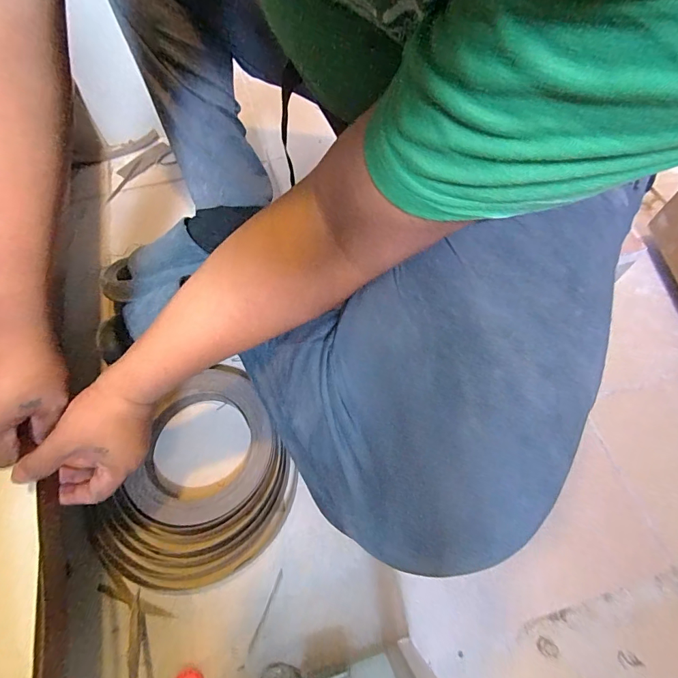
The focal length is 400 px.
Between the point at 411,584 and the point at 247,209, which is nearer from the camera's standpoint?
the point at 411,584

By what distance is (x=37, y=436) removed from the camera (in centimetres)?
35.2

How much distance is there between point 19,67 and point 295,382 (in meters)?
0.251

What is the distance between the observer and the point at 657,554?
18.74 inches

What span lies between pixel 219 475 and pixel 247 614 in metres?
0.152

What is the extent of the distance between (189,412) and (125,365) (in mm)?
201

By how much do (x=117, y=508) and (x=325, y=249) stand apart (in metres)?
0.399

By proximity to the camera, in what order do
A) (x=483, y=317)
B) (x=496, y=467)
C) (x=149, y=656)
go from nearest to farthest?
(x=496, y=467), (x=483, y=317), (x=149, y=656)

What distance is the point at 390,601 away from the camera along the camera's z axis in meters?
0.425

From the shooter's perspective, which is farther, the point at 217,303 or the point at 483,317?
the point at 217,303

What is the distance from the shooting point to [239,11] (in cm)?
47.5

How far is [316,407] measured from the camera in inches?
9.93

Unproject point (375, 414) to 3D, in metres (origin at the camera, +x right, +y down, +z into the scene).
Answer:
(0.020, 0.041, 0.215)

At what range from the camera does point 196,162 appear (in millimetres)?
532

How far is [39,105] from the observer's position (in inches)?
9.76

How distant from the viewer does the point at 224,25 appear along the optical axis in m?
0.478

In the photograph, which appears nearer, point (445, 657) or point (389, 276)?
point (389, 276)

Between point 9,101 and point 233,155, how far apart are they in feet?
1.049

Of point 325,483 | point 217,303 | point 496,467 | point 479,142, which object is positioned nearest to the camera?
point 479,142

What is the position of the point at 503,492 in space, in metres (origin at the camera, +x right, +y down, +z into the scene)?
(0.077, 0.071, 0.184)

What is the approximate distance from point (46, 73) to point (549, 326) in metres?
0.332

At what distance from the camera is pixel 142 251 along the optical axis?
55.8 cm

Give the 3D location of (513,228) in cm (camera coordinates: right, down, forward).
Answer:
(10.4, -6.6, 23.6)
